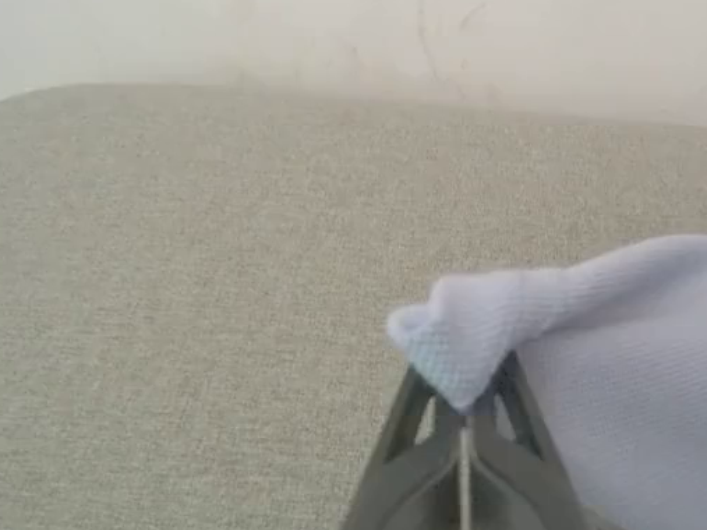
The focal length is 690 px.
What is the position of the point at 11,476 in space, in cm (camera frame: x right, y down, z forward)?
(-12.1, 7.6, 27.6)

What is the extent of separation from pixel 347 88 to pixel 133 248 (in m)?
0.32

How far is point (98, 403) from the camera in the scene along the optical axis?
11.47 inches

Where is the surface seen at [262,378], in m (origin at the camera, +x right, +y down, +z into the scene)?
(-0.035, 0.045, 0.288)

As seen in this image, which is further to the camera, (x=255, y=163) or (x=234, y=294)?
(x=255, y=163)

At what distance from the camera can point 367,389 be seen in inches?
10.87

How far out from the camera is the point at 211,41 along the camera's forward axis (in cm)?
61.3

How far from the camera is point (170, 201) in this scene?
1.245 ft

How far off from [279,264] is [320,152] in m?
0.10

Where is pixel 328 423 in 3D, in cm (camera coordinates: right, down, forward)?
(-0.9, 6.0, 26.9)

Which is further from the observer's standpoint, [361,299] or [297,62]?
[297,62]

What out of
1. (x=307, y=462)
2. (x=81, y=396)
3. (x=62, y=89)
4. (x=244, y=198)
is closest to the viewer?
(x=307, y=462)

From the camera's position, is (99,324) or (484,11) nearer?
(99,324)

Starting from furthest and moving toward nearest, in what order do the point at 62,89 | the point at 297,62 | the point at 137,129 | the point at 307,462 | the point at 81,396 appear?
the point at 297,62 > the point at 62,89 > the point at 137,129 > the point at 81,396 > the point at 307,462

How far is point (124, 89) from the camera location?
50.2cm

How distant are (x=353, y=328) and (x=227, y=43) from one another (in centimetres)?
39.2

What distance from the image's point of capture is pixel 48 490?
0.27m

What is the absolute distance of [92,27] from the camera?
2.057ft

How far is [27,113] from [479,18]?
0.32m

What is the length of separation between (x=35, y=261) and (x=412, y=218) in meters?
0.18

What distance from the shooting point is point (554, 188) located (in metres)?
0.36

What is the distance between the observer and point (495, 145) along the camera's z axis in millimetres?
402

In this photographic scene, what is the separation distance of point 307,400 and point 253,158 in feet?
0.57
